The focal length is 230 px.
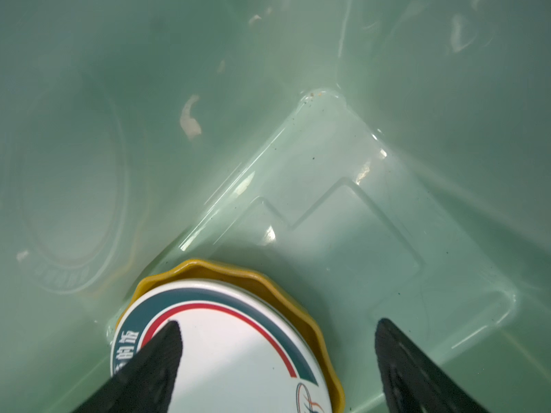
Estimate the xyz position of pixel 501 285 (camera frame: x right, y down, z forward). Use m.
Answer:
(0.150, 0.049, 0.153)

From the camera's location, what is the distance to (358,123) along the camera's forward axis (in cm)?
15.4

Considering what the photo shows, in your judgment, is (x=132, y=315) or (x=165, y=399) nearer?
(x=165, y=399)

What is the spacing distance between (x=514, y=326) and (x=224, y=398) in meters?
0.219

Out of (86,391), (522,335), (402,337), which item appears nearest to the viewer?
(402,337)

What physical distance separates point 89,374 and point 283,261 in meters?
0.208

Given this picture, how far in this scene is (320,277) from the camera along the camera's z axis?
7.08 inches

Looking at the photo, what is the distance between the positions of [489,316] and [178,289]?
8.56 inches

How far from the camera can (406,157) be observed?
0.153 meters

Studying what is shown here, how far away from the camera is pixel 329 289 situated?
180 millimetres

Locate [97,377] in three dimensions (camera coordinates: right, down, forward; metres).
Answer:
(-0.163, 0.146, 0.217)

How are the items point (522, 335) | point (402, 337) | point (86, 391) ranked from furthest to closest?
point (86, 391), point (522, 335), point (402, 337)

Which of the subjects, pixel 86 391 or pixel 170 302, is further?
pixel 86 391

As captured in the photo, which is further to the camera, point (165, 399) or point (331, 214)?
point (331, 214)

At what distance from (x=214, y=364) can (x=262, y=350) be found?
5.0cm

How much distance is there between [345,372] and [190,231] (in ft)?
0.544

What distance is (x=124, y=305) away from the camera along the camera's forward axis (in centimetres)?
21.9

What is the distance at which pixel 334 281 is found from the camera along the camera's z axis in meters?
0.178

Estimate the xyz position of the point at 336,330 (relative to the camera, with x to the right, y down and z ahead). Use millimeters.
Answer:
(48, 92, 185)

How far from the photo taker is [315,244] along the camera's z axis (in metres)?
0.176

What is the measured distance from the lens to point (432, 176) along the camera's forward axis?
0.152 metres

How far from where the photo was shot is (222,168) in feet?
0.592

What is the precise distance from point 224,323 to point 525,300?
205mm
